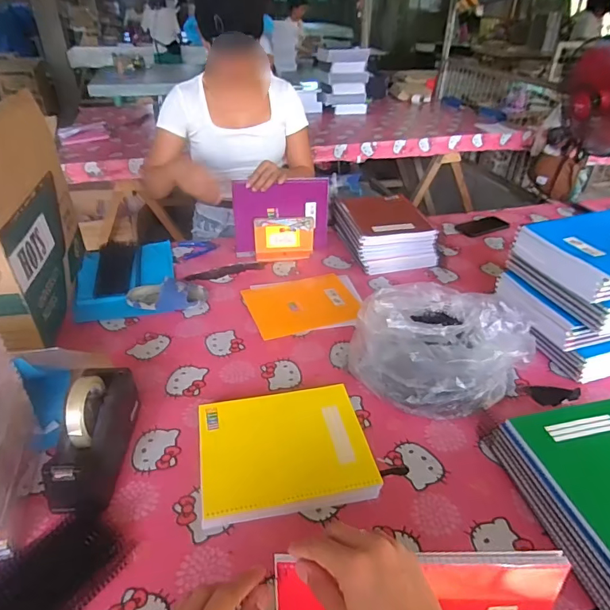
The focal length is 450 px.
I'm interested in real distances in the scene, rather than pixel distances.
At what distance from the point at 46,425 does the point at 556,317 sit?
0.95 m

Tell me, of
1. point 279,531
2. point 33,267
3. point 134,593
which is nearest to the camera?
point 134,593

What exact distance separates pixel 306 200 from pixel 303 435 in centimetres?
70.5

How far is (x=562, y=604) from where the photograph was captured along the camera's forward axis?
1.810 ft

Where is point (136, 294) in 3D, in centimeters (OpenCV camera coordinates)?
(-40.2, -2.4, 106.6)

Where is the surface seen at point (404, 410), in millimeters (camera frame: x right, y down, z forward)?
(173, 184, 780)

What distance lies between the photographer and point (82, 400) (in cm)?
64.6

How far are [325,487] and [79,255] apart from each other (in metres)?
0.89

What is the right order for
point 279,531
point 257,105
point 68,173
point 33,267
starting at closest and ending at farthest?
point 279,531 < point 33,267 < point 257,105 < point 68,173

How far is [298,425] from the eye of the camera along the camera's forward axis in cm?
72.9

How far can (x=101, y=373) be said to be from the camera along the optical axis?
726 mm

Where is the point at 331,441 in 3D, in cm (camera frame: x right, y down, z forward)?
(4.1, 21.4, 70.2)

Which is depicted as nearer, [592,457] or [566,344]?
[592,457]

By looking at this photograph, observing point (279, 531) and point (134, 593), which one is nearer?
point (134, 593)

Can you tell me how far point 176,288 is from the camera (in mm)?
1039

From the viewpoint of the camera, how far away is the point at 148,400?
0.81m

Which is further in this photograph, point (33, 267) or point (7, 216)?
point (33, 267)

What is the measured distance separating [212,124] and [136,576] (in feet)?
3.64

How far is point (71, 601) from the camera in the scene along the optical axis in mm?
539

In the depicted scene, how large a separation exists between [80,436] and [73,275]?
59.0 centimetres

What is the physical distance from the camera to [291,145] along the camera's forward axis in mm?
1386

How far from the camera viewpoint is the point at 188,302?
1045 mm

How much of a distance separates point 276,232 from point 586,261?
29.07 inches
